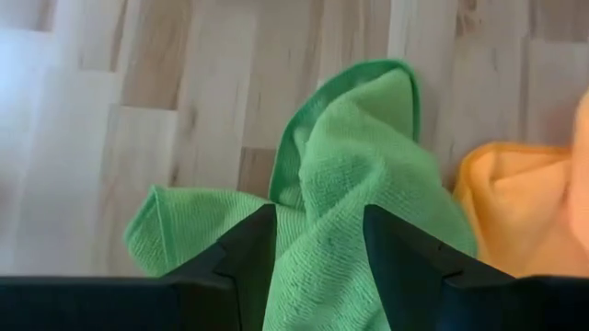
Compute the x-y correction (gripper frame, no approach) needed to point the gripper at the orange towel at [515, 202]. 11.9 centimetres right / 2.3 centimetres down
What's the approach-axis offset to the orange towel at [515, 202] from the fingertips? 6.1 centimetres
